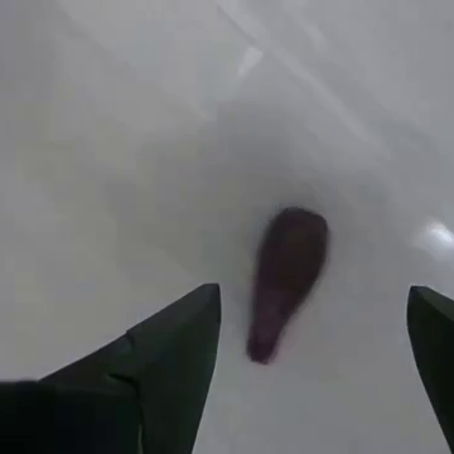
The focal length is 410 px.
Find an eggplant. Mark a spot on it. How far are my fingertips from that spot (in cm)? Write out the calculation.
Where the fingertips would meet: pixel (318, 299), depth: about 10.9 cm
Eggplant: pixel (286, 280), depth: about 13.6 cm
Forward = object depth - fingertip depth = 13.6 - 10.9 = 2.7 cm
Right of the fingertips: about -0.8 cm
Down from the fingertips: about -0.1 cm
Distance = sqrt(forward^2 + right^2 + down^2) = sqrt(2.7^2 + (-0.8)^2 + (-0.1)^2) = 2.8 cm
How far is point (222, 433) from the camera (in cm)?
16.8
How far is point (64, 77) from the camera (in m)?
0.134
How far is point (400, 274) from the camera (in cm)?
16.0
